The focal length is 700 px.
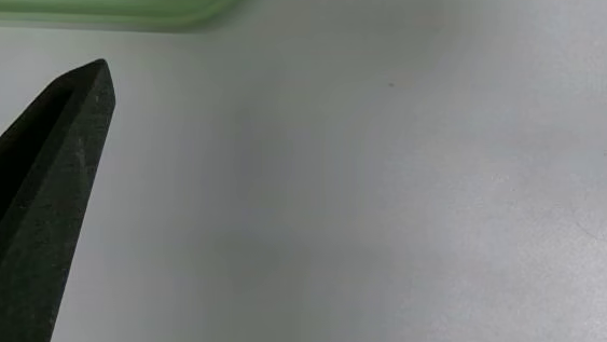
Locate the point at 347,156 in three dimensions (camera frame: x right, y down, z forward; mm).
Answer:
(17, -6, 265)

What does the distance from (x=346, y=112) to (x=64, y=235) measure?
0.553 ft

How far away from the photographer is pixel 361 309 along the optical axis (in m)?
0.27

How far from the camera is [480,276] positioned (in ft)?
0.86

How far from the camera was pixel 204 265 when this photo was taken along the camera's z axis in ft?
0.93

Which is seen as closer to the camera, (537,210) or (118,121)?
(537,210)

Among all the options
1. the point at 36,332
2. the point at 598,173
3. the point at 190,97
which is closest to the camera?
the point at 36,332

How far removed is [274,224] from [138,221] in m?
0.06

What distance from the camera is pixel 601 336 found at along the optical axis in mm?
258

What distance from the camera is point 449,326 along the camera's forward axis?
0.27 metres

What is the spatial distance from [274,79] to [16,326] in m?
0.19

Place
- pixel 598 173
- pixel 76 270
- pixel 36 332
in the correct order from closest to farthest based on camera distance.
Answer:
pixel 36 332 < pixel 598 173 < pixel 76 270

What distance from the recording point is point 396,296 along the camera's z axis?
27.1 centimetres

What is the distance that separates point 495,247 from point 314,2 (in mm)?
113

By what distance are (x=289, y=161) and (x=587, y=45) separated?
0.12 meters

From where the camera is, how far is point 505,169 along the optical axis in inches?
10.01

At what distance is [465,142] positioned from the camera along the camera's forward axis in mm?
255

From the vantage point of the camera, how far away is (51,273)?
9.8 centimetres

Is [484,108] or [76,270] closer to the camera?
[484,108]

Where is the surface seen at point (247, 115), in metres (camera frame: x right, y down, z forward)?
(-0.021, -0.022, 0.270)

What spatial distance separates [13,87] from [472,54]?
0.18 m

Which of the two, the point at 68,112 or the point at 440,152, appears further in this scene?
the point at 440,152

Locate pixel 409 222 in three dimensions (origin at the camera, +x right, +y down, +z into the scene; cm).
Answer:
(4.0, 1.9, 26.5)
